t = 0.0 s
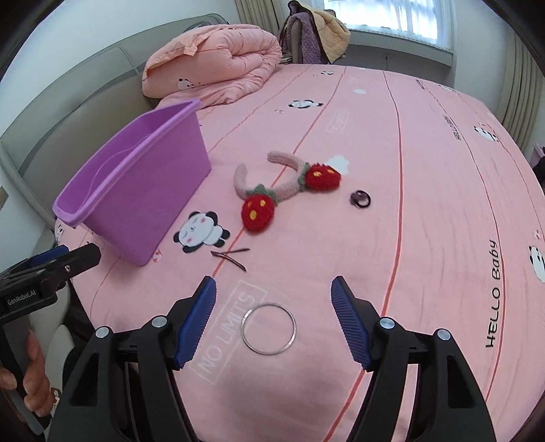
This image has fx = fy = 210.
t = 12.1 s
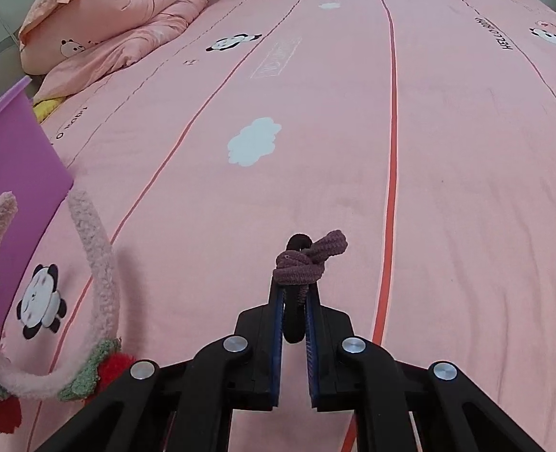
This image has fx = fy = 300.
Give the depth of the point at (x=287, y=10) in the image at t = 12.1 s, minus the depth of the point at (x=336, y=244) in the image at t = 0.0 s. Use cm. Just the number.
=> 33.3
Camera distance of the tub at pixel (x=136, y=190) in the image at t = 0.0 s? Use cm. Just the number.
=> 29.2
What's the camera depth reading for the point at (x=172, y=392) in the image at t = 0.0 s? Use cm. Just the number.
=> 4.3
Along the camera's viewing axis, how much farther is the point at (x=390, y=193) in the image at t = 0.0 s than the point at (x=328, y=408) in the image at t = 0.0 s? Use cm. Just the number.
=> 17.3
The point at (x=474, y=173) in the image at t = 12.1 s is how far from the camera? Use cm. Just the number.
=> 20.8
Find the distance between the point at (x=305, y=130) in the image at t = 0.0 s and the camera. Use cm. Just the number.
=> 53.3
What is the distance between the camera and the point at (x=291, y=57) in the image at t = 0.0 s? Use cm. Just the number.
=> 120.6
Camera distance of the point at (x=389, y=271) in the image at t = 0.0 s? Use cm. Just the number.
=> 26.4
